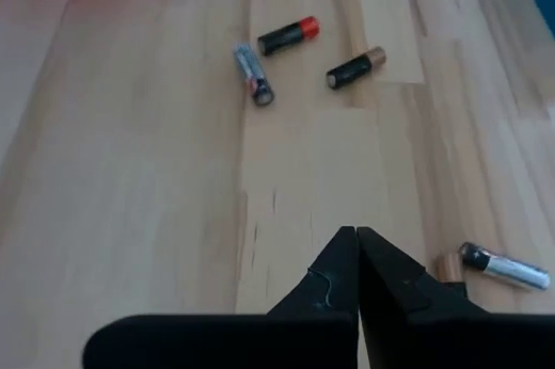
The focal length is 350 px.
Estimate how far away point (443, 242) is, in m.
0.208
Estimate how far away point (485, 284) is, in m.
0.200
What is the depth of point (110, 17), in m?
0.257
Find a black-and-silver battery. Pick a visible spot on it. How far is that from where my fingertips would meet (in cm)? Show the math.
Where the fingertips would meet: pixel (354, 243), depth ≈ 10.9 cm
Black-and-silver battery: pixel (505, 268), depth ≈ 19.4 cm
Forward = object depth − fingertip depth = 19.4 − 10.9 = 8.5 cm
Right of the fingertips ≈ 9.4 cm
Down from the fingertips ≈ 2.9 cm
Distance = √(forward² + right² + down²) = √(8.5² + 9.4² + 2.9²) = 13.0 cm
